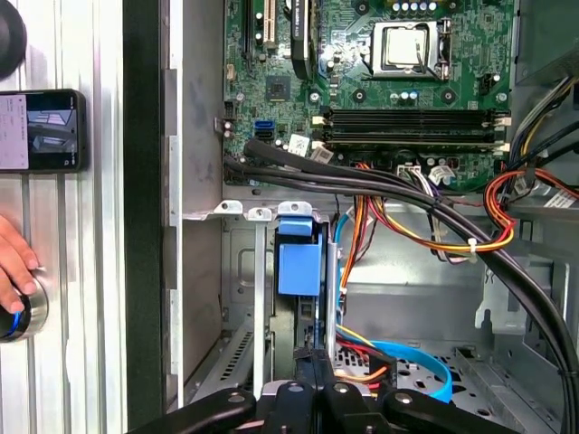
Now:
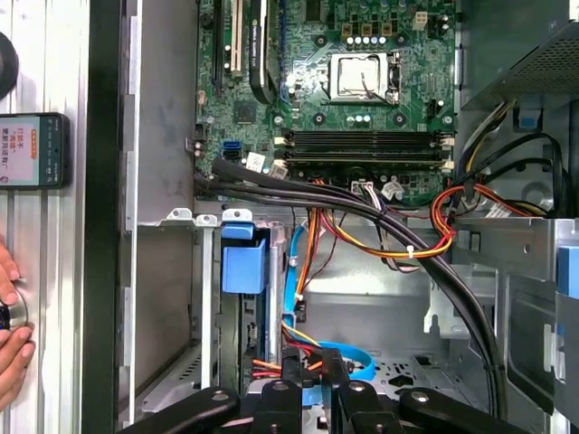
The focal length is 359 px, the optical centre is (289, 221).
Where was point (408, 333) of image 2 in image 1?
[449, 324]
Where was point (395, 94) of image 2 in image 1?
[445, 68]
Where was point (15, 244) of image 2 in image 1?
[32, 232]
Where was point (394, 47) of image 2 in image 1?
[445, 14]
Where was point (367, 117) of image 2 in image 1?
[414, 94]
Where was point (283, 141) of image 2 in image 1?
[322, 121]
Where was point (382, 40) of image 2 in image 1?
[432, 6]
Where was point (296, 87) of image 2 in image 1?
[334, 60]
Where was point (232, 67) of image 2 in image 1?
[264, 37]
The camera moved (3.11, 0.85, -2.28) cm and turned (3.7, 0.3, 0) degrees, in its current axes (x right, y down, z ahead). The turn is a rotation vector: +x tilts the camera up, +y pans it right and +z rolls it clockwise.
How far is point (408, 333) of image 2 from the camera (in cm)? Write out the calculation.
Same point in image 1: (449, 324)
Lens distortion: small
Corrected for the turn = (449, 324) rotated by (-3.7, -0.3, 0) degrees = (450, 349)
Disparity in x = 450 - 408 = 42 px
Pixels from centre = 450 - 289 = 161 px
Depth = (focal length * move right - pixels from centre * move ahead) / disparity = (359 * 3.11 - 161 * (-2.28)) / 42 = (1116.49 - (-367.08)) / 42 = 1483.57 / 42 = 35.3 cm
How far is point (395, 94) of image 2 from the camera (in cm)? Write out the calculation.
Same point in image 1: (445, 68)
Lens distortion: small
Corrected for the turn = (445, 68) rotated by (-3.7, -0.3, 0) degrees = (439, 95)
Disparity in x = 439 - 395 = 44 px
Pixels from centre = 439 - 289 = 150 px
Depth = (focal length * move right - pixels from centre * move ahead) / disparity = (359 * 3.11 - 150 * (-2.28)) / 44 = (1116.49 - (-342)) / 44 = 1458.49 / 44 = 33.1 cm
